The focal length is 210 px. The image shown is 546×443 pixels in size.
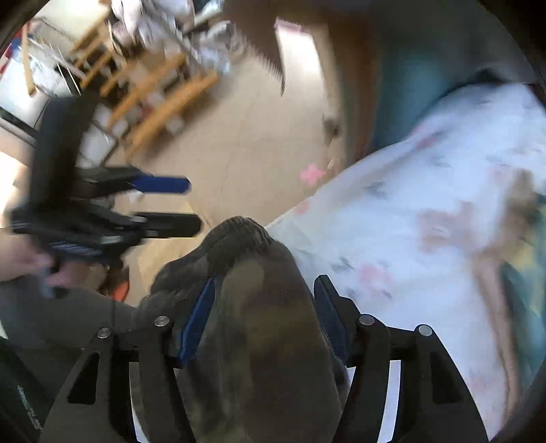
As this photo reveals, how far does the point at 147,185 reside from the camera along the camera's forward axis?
171 mm

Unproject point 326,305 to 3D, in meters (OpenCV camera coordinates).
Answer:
(0.029, 0.037, 0.092)

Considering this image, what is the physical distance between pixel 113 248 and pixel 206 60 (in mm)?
1320

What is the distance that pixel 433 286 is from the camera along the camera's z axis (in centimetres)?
12.0

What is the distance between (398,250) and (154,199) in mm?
1129

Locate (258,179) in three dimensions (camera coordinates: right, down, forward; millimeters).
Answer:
(-26, -172, 736)

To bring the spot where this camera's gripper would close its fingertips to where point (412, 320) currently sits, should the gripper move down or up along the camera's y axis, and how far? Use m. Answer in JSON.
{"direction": "down", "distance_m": 0.034}

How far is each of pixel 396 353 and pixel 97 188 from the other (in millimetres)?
248

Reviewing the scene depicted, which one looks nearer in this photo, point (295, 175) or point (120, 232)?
point (120, 232)

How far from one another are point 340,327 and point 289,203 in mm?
602

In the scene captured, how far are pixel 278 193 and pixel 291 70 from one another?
2.353ft

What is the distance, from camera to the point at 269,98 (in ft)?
2.759

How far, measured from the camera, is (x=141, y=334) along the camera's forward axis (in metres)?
0.062

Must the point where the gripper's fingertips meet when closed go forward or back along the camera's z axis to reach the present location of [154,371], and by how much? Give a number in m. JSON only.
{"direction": "back", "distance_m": 0.083}

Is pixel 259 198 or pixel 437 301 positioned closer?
pixel 437 301

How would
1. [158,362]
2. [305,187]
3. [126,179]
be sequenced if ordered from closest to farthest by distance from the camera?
[158,362], [126,179], [305,187]

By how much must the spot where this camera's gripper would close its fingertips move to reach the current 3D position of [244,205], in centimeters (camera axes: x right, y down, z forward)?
(-7.5, -11.3, 60.0)

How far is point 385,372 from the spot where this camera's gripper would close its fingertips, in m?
0.092

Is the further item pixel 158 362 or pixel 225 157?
pixel 225 157

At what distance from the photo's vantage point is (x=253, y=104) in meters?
0.867

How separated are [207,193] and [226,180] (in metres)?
0.096

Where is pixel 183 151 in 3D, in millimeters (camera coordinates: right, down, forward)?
(-424, -397, 982)

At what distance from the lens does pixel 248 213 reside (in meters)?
0.715

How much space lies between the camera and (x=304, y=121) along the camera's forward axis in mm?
727

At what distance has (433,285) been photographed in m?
0.120

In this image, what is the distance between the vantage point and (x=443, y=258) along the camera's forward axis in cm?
12.1

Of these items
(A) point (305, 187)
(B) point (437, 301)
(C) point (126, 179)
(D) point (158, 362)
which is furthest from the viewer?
(A) point (305, 187)
